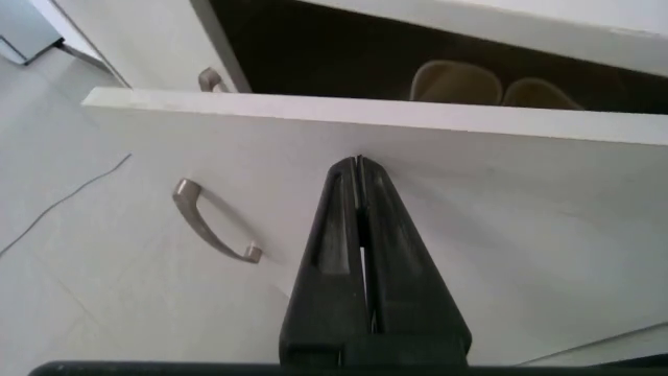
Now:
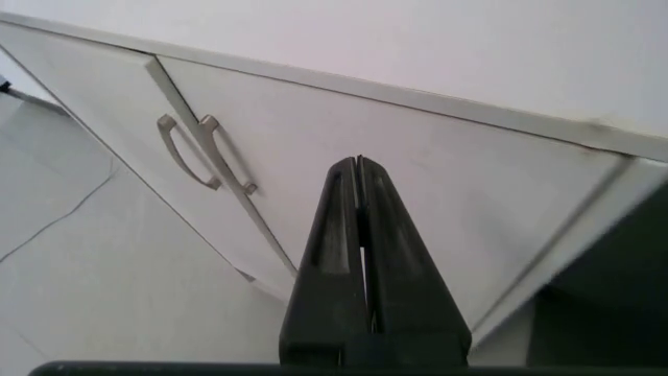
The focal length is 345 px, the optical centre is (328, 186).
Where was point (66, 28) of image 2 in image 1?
out of view
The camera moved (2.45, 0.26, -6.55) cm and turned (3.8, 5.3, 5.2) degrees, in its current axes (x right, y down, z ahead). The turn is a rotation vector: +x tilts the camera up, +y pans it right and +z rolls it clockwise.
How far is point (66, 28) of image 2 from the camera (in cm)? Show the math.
In image 1: out of view, so can't triangulate
Depth by eye ≈ 34.2 cm
